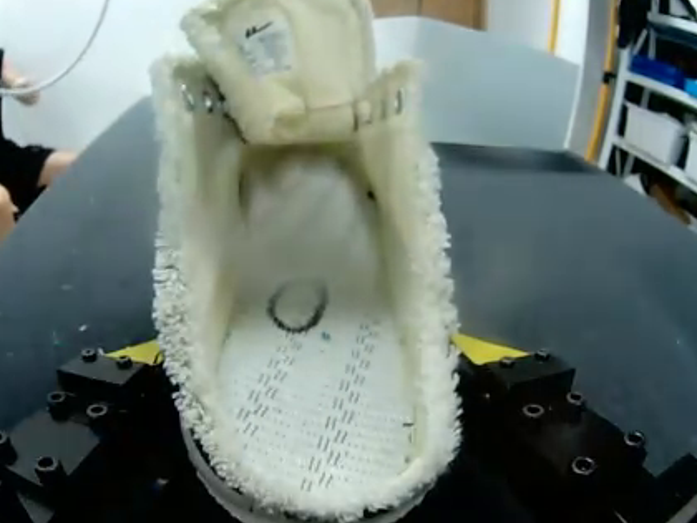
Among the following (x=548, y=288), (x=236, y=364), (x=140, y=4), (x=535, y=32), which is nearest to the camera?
(x=236, y=364)

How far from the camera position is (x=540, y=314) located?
0.160 meters

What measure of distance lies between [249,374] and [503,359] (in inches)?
2.84

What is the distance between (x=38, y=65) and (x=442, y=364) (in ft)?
6.298

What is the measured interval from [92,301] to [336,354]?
0.385ft

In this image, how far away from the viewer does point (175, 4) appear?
1040 millimetres

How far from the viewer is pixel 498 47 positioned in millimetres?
334

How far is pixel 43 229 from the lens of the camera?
0.169m

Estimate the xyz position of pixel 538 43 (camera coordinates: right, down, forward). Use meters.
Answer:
(1.132, -1.182, 1.511)

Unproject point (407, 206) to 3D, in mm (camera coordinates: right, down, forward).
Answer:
(16, -15, 95)

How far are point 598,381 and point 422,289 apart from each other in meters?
0.110

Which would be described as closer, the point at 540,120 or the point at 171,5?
the point at 540,120

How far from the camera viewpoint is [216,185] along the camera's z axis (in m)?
0.106

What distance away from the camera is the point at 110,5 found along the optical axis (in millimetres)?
933

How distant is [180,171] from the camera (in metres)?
0.085

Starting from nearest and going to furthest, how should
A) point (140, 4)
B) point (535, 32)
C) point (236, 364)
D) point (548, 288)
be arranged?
point (236, 364)
point (548, 288)
point (140, 4)
point (535, 32)

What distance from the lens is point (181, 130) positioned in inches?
3.36

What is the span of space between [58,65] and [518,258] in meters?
1.844

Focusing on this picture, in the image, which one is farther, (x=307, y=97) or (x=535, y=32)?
(x=535, y=32)

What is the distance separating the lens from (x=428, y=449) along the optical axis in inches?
2.84

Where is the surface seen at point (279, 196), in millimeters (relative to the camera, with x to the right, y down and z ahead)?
(-26, -25, 131)

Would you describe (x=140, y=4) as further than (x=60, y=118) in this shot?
No

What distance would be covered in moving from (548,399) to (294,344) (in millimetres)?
76
